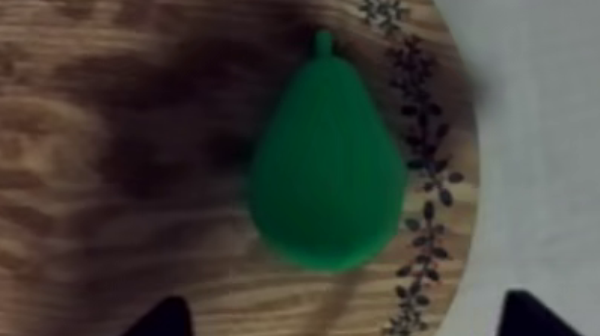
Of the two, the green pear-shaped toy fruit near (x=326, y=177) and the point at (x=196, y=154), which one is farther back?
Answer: The point at (x=196, y=154)
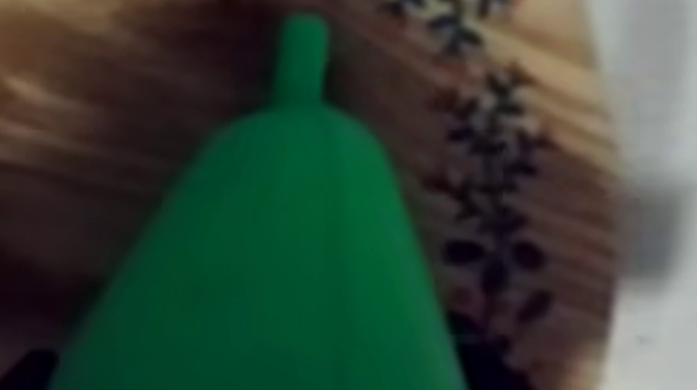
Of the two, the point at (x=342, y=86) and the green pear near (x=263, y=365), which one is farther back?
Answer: The point at (x=342, y=86)
